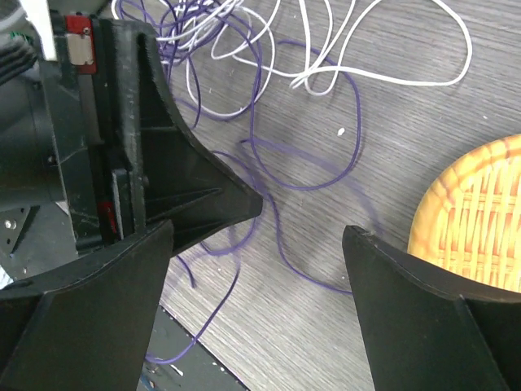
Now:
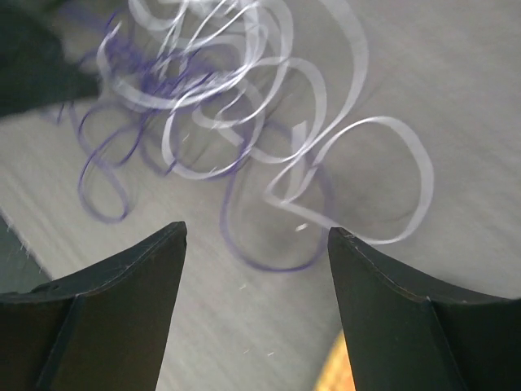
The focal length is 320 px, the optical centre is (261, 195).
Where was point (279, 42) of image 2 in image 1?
out of view
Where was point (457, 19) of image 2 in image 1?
out of view
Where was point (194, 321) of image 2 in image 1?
[254, 265]
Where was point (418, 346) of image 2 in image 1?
on the gripper
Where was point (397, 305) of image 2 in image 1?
on the gripper
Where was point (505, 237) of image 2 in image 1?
out of view
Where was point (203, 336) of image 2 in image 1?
[268, 279]
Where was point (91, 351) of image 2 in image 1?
on the gripper
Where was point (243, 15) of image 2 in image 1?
out of view
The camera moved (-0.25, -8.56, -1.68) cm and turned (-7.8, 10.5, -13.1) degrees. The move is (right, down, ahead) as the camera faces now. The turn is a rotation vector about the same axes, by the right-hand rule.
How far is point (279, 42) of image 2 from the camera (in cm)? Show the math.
Same point in image 1: out of view, so can't triangulate
Depth ≈ 23.7 cm
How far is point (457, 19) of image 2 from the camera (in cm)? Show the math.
Same point in image 1: out of view, so can't triangulate
Depth ≈ 21.0 cm
